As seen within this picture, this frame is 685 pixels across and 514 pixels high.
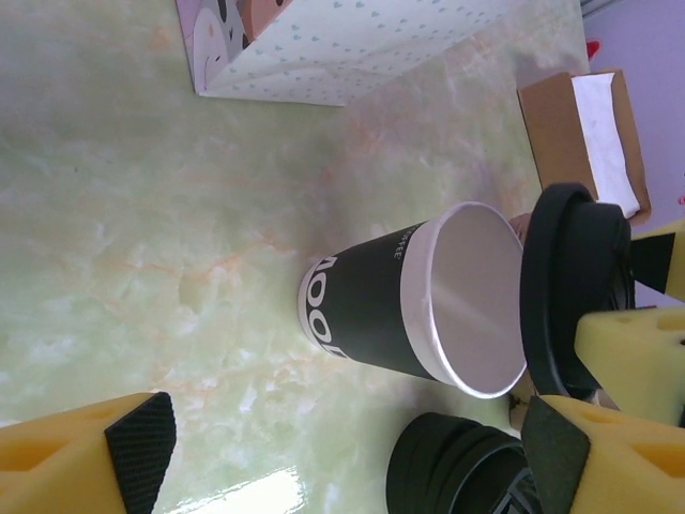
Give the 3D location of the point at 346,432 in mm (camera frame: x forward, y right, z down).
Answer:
(266, 2, 111)

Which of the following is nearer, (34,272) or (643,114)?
(34,272)

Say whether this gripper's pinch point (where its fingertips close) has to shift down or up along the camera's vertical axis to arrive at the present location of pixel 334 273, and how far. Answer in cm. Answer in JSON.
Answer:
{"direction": "up", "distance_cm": 2.1}

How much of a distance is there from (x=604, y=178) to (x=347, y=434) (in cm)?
48.1

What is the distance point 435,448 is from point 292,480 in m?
0.094

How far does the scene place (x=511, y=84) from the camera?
47.6 centimetres

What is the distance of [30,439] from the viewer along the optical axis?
0.229 feet

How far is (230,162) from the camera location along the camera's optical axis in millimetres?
237

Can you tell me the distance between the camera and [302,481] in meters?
0.241

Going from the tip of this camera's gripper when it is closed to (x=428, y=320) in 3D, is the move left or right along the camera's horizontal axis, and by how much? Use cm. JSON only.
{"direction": "right", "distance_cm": 3.2}

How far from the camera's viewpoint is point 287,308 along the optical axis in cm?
25.0

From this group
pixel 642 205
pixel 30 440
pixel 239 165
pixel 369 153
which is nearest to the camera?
pixel 30 440

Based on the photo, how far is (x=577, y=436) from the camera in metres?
0.072

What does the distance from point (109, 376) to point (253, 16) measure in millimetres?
170

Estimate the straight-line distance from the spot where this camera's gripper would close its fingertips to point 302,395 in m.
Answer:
0.164

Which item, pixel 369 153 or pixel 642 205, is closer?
pixel 369 153

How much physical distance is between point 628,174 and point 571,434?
0.662m

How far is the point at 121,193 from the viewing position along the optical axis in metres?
0.198

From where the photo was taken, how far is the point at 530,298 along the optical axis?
0.141 meters

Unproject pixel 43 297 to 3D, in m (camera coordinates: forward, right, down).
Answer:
(0.174, -0.125, 0.017)

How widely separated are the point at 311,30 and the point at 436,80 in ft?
0.756

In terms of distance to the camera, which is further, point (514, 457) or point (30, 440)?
point (514, 457)

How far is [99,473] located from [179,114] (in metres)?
0.195

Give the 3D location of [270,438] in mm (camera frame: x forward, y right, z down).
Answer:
(232, -40, 101)

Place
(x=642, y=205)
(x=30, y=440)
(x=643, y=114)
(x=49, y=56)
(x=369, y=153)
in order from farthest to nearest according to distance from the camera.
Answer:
(x=643, y=114) > (x=642, y=205) > (x=369, y=153) > (x=49, y=56) > (x=30, y=440)

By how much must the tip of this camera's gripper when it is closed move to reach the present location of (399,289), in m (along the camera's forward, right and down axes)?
(0.083, 0.023, -0.016)

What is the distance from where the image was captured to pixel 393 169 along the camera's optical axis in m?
0.327
